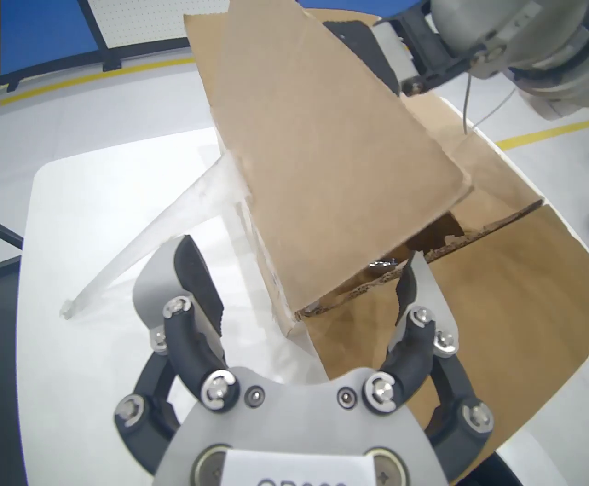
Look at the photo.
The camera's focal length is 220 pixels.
Let me know the depth of the spot at pixel (161, 204). [centimetres] No need to be exact. Reply in plain English.

35 centimetres from the camera.

What's the distance from my viewpoint to the spot at pixel (467, 208)? [centimetres] No need to be exact. Reply in plain English.

Around 22 centimetres.

Which of these two is further from the camera: the spot at pixel (330, 331), the spot at pixel (523, 190)? Reply in plain English.

Looks like the spot at pixel (523, 190).

What depth would a depth sensor at the camera report for the spot at pixel (194, 66)? [centimetres] No need to be exact. Reply in plain English.

The camera is 163 centimetres from the spot at pixel (194, 66).

